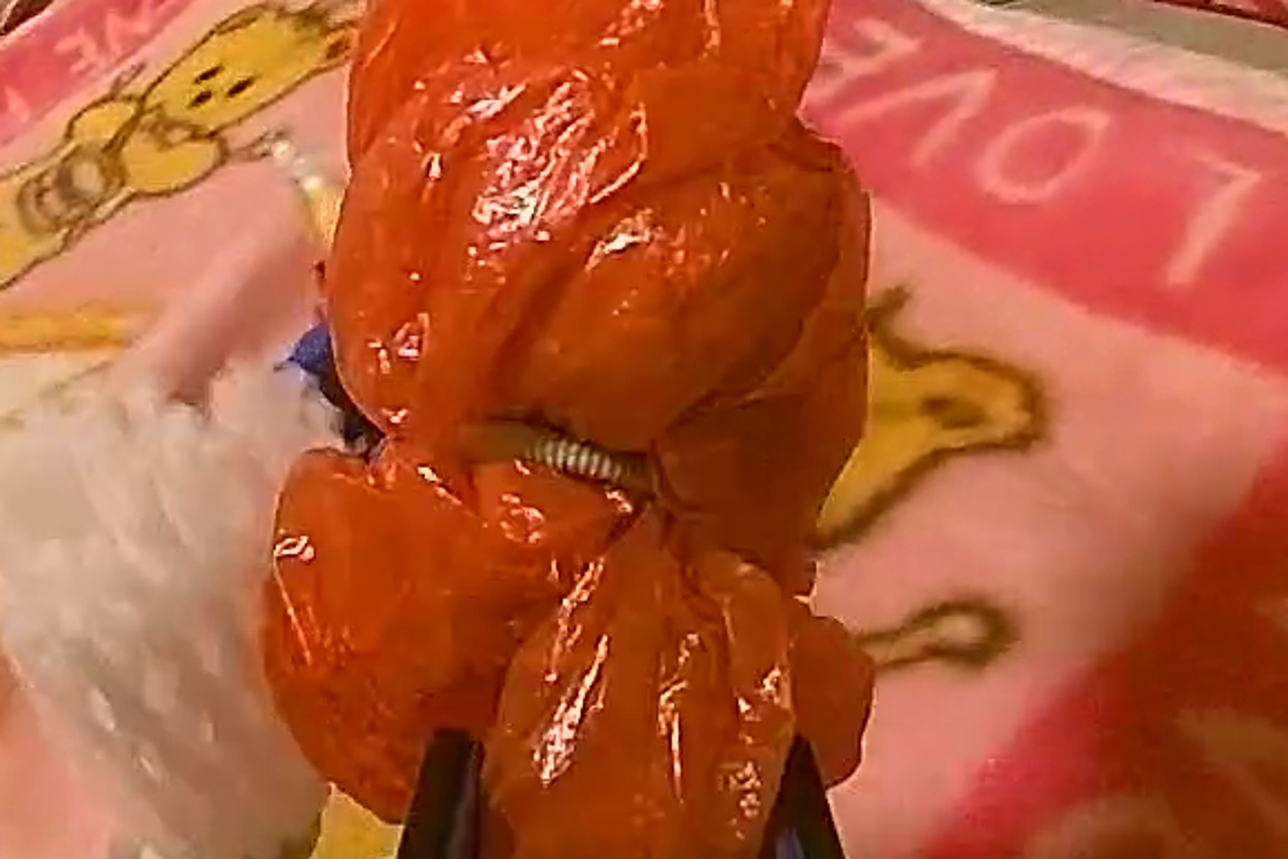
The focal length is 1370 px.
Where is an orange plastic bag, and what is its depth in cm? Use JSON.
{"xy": [606, 294], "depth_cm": 11.1}
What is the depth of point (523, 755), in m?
0.109
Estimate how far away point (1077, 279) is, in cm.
30.8
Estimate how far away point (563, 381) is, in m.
0.113
